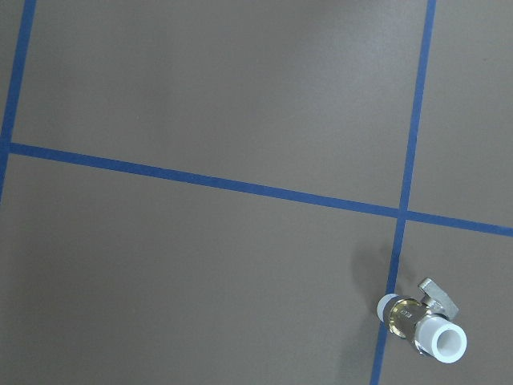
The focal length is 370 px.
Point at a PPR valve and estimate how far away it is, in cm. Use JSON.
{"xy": [421, 321], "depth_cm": 33.1}
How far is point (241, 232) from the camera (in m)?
0.38
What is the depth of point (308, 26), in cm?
38.5
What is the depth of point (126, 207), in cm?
36.2
